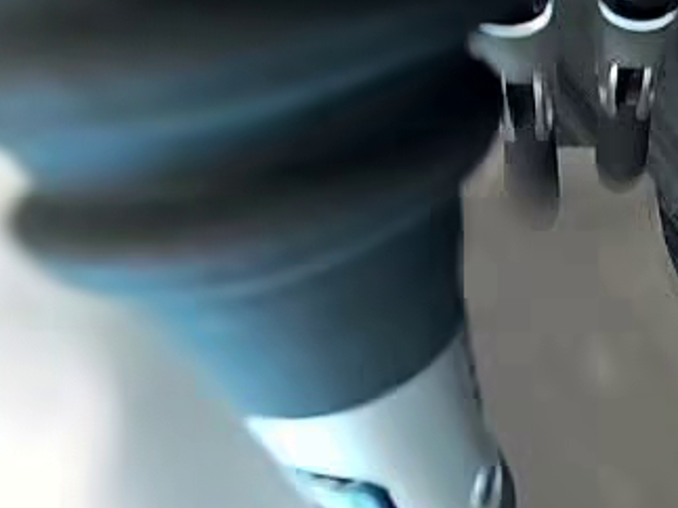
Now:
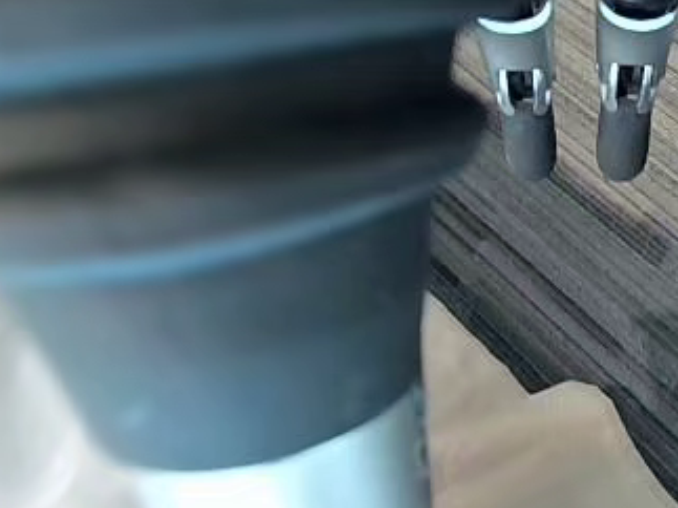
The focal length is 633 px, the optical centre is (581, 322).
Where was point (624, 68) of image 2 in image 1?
on the gripper
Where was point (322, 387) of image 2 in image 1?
on the gripper
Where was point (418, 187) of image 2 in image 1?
on the gripper
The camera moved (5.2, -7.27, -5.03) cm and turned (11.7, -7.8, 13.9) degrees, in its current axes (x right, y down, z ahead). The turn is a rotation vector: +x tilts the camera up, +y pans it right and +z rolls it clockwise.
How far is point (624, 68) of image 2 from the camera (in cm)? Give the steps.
In image 1: it moves with the camera, so can't triangulate
Depth ≈ 14.6 cm
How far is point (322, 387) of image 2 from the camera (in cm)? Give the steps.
In image 1: it moves with the camera, so can't triangulate
Depth ≈ 6.2 cm
